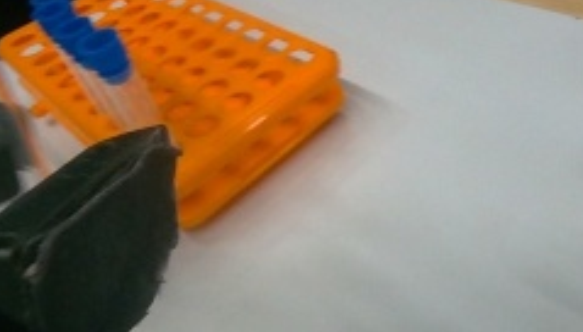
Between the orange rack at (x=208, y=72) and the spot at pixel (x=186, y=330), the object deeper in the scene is the orange rack at (x=208, y=72).
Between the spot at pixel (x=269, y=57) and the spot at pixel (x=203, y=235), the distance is 105 millimeters.
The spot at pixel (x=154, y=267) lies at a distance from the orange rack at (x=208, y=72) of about 240 millimeters.
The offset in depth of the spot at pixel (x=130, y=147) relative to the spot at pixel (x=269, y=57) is -226 millimeters.
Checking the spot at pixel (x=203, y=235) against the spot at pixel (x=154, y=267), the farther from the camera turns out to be the spot at pixel (x=203, y=235).
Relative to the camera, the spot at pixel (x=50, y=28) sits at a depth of 244 millimeters.
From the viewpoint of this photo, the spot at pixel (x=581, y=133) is 266 millimeters away.
